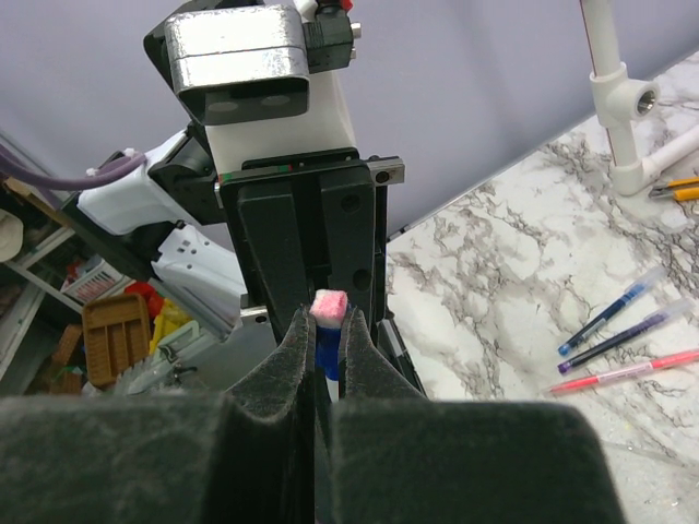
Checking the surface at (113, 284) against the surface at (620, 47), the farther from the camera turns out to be the surface at (113, 284).
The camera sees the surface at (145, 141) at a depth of 0.597 m.
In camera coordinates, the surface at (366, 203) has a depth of 0.166 m.
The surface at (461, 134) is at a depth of 0.704 m.
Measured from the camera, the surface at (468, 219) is 0.668 m away.
